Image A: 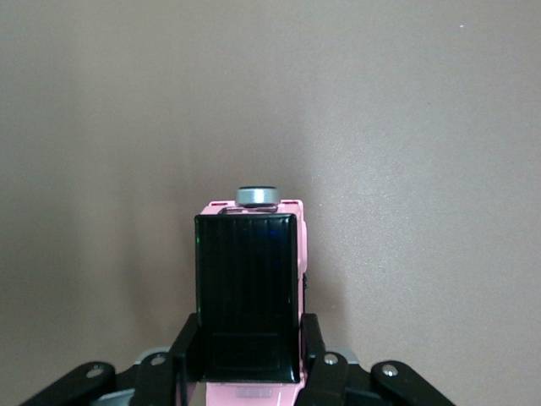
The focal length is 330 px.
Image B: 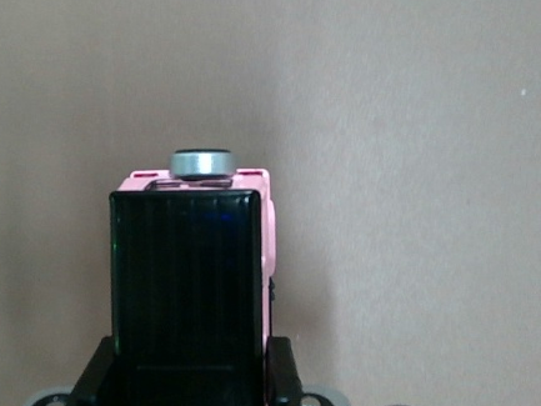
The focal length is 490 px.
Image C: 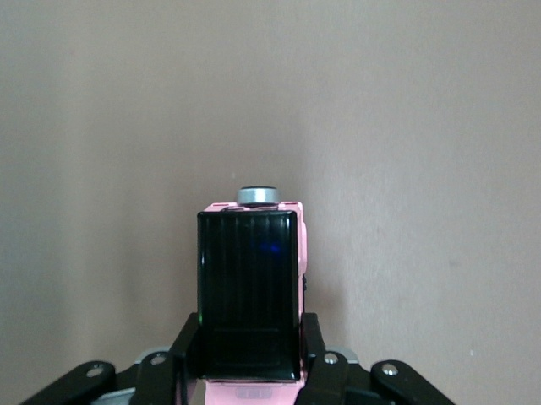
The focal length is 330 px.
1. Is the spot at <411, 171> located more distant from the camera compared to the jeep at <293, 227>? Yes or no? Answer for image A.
yes
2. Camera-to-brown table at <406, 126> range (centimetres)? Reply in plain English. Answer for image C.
Approximately 18.4 cm.
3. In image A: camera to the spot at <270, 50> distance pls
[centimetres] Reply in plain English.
About 18.2 cm.
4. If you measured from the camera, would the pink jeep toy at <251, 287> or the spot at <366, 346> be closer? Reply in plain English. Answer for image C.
Going with the pink jeep toy at <251, 287>.
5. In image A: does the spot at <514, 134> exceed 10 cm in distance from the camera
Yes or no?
yes
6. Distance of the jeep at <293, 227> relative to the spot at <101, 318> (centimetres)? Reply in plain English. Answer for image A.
13.5 cm or so.
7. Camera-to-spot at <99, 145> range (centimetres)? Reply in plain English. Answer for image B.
I'd estimate 17.8 cm.
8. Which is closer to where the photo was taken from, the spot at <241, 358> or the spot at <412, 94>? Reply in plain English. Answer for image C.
the spot at <241, 358>
